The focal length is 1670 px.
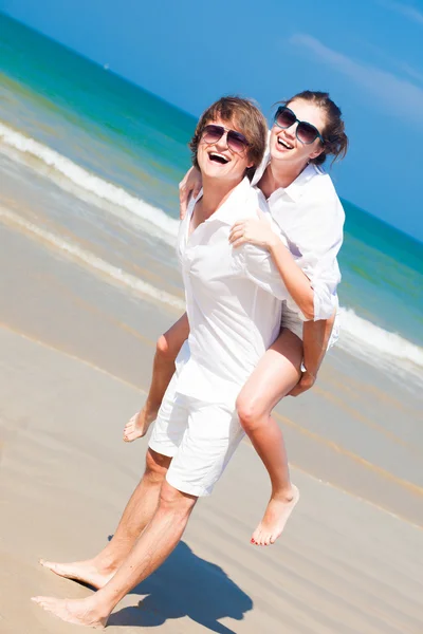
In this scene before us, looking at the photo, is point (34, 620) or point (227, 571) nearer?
point (34, 620)

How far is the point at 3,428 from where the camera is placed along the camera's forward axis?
9.66 metres

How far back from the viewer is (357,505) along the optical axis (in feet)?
42.1

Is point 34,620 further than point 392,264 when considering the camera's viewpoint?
No

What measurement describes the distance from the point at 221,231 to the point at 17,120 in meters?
34.2

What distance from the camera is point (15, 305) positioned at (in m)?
14.0

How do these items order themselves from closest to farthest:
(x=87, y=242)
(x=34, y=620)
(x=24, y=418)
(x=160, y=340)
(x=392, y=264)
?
1. (x=34, y=620)
2. (x=160, y=340)
3. (x=24, y=418)
4. (x=87, y=242)
5. (x=392, y=264)

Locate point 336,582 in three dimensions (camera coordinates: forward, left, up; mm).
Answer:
(10109, -758, -1608)

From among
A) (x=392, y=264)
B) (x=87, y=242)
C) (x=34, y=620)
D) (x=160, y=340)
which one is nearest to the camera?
(x=34, y=620)

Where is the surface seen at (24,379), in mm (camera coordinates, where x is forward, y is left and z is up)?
(11250, 1256, -423)

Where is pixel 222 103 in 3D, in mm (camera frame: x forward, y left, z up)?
(6887, -46, 882)

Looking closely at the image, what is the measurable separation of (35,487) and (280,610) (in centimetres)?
149

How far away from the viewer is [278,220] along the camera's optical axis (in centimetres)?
679

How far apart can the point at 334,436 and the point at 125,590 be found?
870cm

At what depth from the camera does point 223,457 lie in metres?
7.02

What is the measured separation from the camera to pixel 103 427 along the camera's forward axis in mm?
11133

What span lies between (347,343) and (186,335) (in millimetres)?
17243

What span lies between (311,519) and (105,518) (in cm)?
288

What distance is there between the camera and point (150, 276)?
20922 millimetres

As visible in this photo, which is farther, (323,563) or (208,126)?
(323,563)

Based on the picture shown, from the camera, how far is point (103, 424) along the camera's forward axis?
11219 millimetres

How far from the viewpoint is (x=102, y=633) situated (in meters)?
6.72

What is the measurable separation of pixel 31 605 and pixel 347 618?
10.7ft
